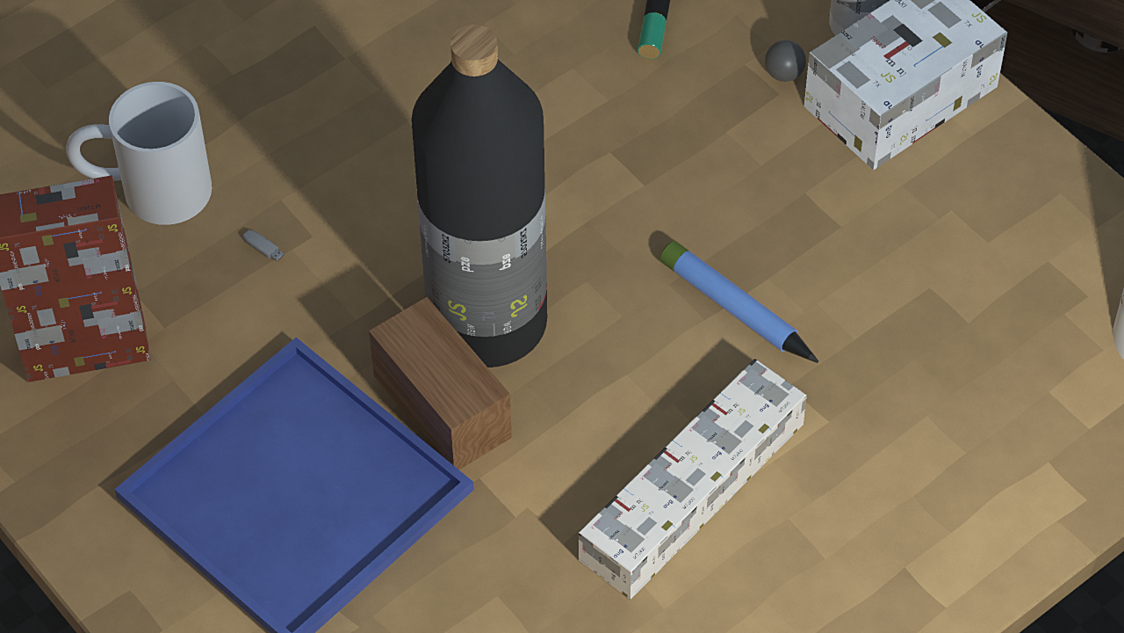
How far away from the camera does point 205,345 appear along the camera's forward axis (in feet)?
6.817

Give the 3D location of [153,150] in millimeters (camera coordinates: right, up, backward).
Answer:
(-296, 120, -2068)

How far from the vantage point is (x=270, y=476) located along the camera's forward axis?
2.010 metres

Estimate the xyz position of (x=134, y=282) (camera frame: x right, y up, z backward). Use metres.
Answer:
(-0.303, 0.024, -2.023)

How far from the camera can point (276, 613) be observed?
6.392ft

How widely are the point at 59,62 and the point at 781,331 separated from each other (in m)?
0.613

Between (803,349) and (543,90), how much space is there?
0.315m

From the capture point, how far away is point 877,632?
6.366 feet

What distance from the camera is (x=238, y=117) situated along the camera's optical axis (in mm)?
2198

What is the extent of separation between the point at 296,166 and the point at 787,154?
37.4 cm

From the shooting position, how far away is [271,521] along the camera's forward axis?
1989mm

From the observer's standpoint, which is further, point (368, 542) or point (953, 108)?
point (953, 108)

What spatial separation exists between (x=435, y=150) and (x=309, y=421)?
26.2 centimetres

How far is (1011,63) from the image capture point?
11.065 feet

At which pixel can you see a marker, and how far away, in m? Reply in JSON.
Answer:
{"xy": [735, 300], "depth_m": 2.075}

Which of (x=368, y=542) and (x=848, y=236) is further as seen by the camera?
(x=848, y=236)

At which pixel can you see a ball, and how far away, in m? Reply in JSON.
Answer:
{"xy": [785, 61], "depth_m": 2.190}

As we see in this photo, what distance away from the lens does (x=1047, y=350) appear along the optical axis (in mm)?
2071
